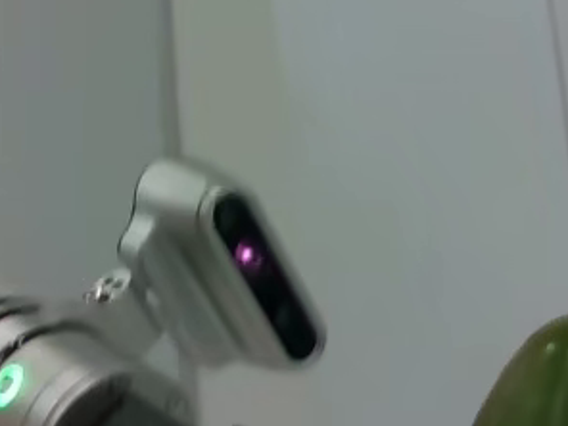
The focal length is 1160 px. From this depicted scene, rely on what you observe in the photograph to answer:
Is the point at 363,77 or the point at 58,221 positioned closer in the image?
the point at 363,77

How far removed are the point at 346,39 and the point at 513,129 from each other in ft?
0.815

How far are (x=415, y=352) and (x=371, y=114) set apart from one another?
185 millimetres

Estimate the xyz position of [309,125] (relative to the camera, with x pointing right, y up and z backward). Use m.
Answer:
(0.022, 0.075, -0.991)

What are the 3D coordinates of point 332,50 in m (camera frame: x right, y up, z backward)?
(0.040, 0.133, -0.946)

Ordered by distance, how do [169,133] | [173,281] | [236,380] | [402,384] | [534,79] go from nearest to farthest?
1. [173,281]
2. [534,79]
3. [402,384]
4. [236,380]
5. [169,133]

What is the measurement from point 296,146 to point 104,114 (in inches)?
17.95

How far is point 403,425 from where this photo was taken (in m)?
0.843

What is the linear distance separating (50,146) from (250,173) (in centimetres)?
35.5

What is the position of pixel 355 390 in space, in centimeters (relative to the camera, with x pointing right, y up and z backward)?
(5.7, -14.0, -91.5)

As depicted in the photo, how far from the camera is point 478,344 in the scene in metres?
0.748

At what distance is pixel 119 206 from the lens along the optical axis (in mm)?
1396

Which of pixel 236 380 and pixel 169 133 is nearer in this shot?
pixel 236 380

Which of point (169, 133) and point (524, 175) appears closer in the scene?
point (524, 175)

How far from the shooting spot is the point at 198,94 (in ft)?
4.210

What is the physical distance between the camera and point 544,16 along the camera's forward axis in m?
0.680

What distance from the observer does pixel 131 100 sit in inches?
55.91

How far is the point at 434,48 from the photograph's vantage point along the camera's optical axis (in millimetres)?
793

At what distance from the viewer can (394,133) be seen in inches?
33.36

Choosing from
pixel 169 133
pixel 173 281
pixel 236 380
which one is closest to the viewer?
pixel 173 281

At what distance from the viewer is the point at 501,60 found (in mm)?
717

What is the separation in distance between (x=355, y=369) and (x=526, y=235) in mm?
259

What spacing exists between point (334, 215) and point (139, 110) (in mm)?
537
